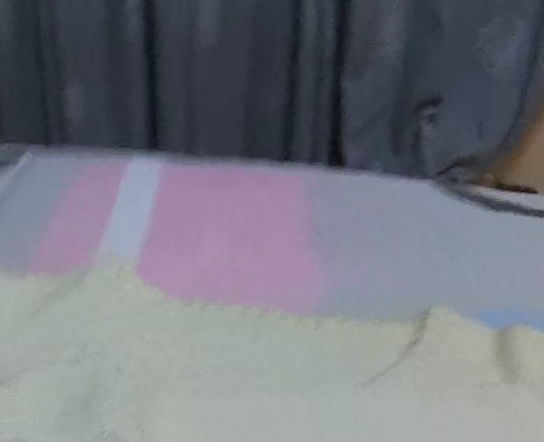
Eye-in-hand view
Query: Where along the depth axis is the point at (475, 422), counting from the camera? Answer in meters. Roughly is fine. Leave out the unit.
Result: 0.21
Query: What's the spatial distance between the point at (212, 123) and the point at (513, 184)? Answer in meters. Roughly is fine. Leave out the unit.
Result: 0.66
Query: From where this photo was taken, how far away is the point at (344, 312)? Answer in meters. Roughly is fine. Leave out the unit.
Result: 0.28
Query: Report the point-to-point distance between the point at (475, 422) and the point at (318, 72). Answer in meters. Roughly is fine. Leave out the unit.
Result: 1.03
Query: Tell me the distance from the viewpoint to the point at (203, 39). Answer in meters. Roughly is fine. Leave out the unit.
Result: 1.16
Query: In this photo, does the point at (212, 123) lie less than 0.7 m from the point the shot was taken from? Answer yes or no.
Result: No.
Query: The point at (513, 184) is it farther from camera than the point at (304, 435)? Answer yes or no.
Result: Yes.
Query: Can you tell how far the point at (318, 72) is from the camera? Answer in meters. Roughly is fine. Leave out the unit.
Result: 1.18
